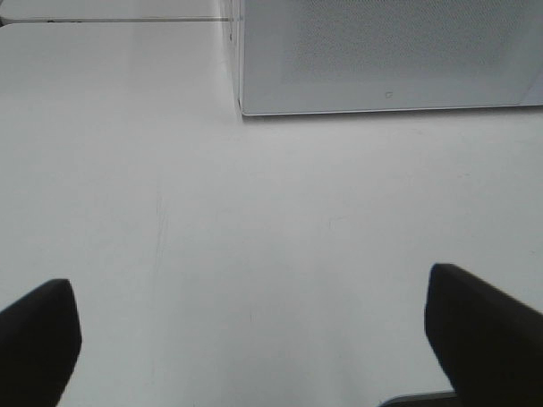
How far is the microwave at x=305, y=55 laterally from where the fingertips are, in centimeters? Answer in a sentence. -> It comes to 6.0 cm to the right.
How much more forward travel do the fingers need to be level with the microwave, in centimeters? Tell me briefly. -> Around 39.9 cm to go.
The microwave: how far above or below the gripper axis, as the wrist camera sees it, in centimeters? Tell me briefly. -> About 4.3 cm up.
